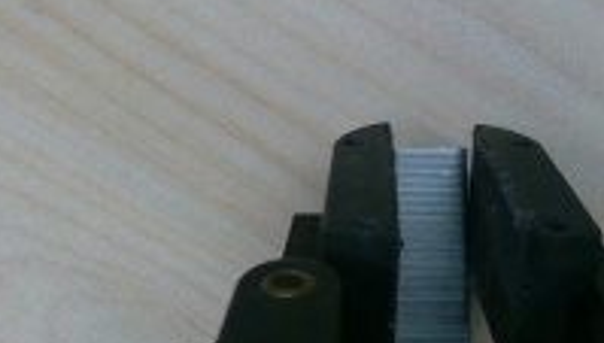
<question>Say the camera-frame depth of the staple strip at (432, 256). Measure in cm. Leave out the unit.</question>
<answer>8.9</answer>
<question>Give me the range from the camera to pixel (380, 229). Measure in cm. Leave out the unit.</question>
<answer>7.1</answer>
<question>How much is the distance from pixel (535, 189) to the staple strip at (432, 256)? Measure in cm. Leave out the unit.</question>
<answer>1.9</answer>
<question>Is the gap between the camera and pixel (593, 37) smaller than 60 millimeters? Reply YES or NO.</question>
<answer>NO.</answer>
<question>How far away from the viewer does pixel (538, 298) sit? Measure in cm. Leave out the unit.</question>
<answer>7.0</answer>
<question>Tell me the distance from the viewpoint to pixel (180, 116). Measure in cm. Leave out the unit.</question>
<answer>12.2</answer>
